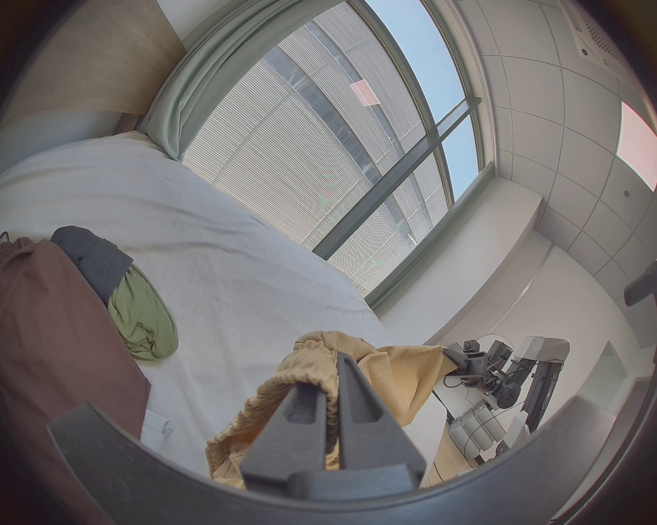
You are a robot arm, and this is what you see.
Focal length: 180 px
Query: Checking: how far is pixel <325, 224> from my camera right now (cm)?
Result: Around 152.8cm.
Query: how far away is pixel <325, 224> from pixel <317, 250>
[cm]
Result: Best guess: 25.5cm.
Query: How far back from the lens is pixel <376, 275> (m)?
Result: Roughly 2.122m from the viewpoint.
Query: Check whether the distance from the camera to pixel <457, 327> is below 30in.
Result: no
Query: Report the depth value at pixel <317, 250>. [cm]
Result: The depth is 162.1cm.
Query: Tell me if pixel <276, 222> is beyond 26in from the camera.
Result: yes
